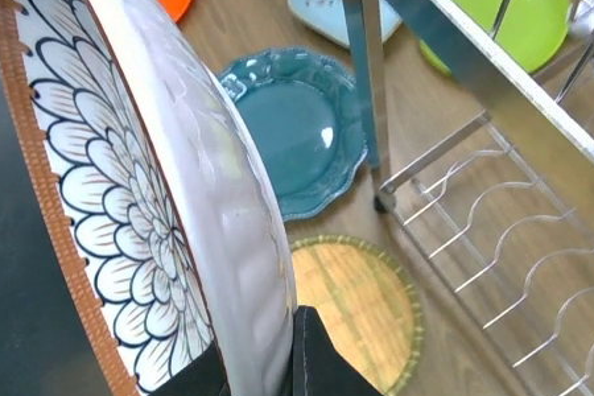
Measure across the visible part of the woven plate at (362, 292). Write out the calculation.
Real span ≈ 15.4 cm
Opposite edges: (314, 238), (414, 366)
Span in the image = √((414 - 314)² + (366 - 238)²) = 162 px
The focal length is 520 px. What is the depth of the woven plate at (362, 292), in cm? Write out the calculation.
Distance = focal length · real span / span in the image = 520 · 15.4 / 162 = 49.4 cm
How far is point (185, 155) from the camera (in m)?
0.079
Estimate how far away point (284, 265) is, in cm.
12.0
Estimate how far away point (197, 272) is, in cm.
8.1
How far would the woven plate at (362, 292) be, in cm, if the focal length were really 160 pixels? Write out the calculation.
Distance = focal length · real span / span in the image = 160 · 15.4 / 162 = 15.2 cm
